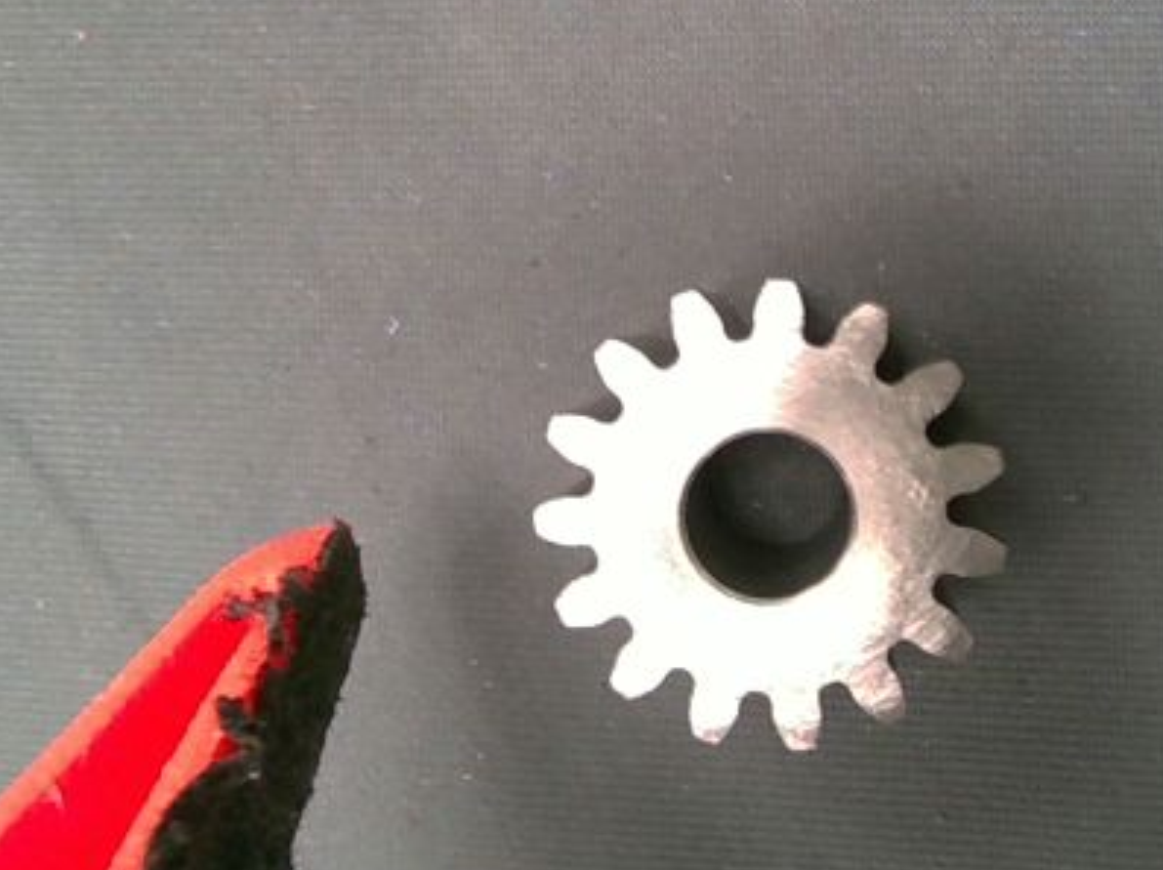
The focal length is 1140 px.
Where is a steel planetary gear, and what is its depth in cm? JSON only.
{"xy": [768, 382], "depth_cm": 10.3}
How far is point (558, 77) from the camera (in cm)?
12.6
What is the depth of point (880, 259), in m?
0.123
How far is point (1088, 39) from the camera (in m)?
0.122
